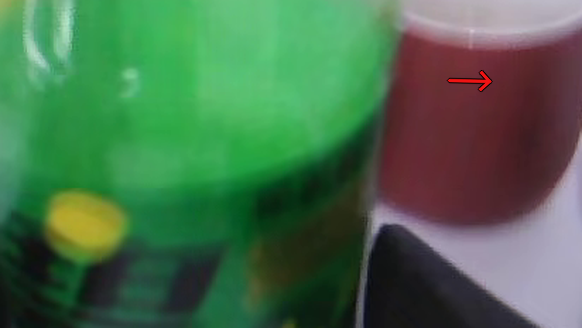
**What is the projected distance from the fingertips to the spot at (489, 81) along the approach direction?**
78 millimetres

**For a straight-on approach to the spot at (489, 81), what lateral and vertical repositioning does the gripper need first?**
84 millimetres right, then 9 millimetres up

